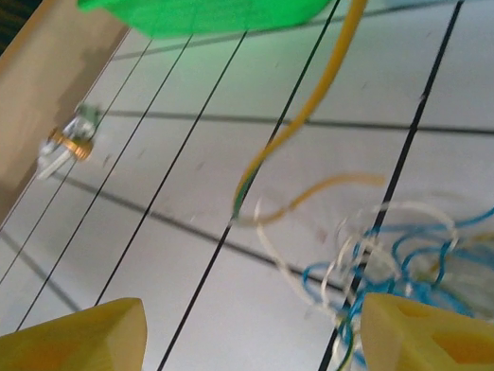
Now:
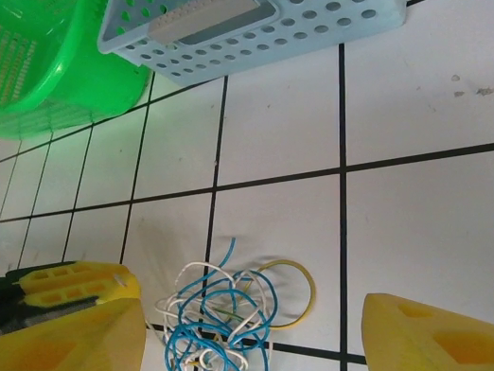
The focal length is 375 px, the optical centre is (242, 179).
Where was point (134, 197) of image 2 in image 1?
[285, 117]
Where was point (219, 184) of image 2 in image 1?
[421, 123]
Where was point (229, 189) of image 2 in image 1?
[434, 133]
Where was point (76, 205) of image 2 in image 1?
[203, 113]
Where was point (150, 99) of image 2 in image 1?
[332, 17]
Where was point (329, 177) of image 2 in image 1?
out of view
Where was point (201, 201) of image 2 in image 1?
[384, 138]
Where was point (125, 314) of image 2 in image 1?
on the gripper
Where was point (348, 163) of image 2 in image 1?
out of view
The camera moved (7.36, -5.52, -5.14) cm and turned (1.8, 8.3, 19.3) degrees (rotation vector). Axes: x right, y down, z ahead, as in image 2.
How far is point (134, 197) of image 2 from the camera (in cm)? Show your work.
In image 1: (285, 117)
Lens distortion: small
Corrected for the turn = (285, 117) rotated by (-1.8, -8.3, -19.3) degrees = (211, 127)
Disparity in x = 211 − 134 = 77 px
Pixels from centre = 211 − 242 = -31 px
Depth = (focal length × move right − pixels from centre × move ahead) / disparity = (375 × 7.36 − (-31) × (-5.14)) / 77 = (2760 − 159.34) / 77 = 2600.66 / 77 = 33.8 cm
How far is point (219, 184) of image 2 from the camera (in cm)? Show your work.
In image 1: (421, 123)
Lens distortion: small
Corrected for the turn = (421, 123) rotated by (-1.8, -8.3, -19.3) degrees = (334, 93)
Disparity in x = 334 − 219 = 115 px
Pixels from centre = 334 − 242 = 92 px
Depth = (focal length × move right − pixels from centre × move ahead) / disparity = (375 × 7.36 − 92 × (-5.14)) / 115 = (2760 − (-472.88)) / 115 = 3232.88 / 115 = 28.1 cm
